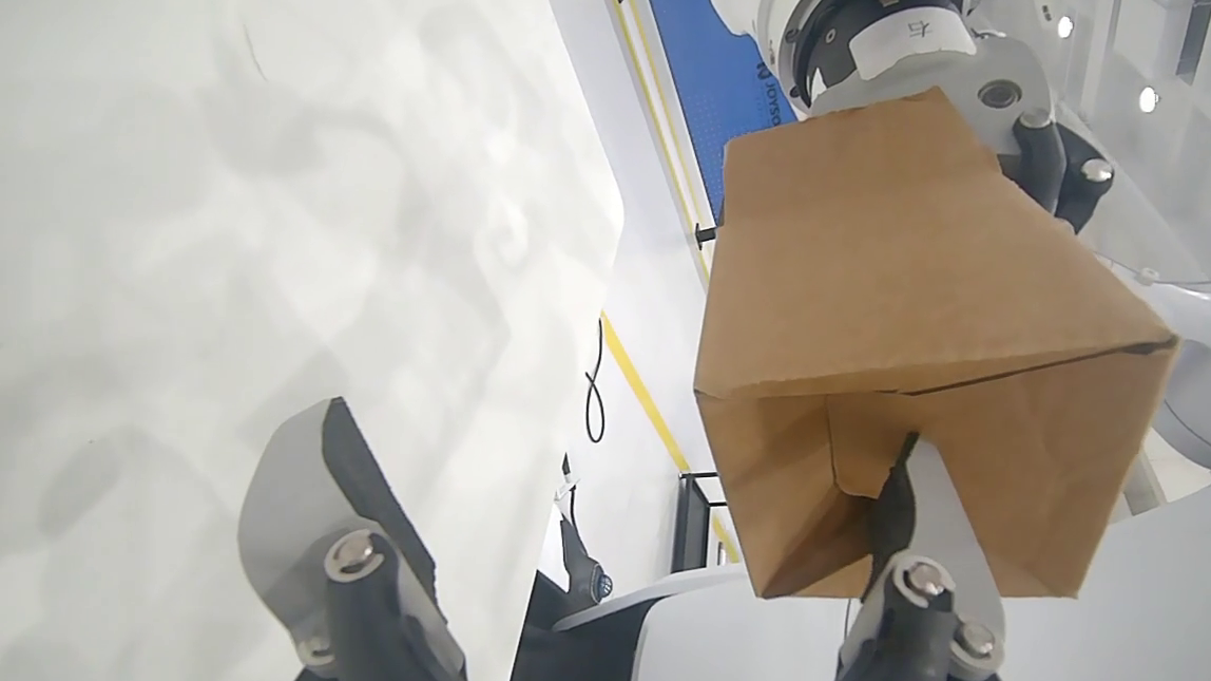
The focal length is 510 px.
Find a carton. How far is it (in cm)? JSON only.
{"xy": [907, 289], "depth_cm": 10.3}
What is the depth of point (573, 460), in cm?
162.1
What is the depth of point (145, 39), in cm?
15.3
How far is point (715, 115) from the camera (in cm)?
293.5
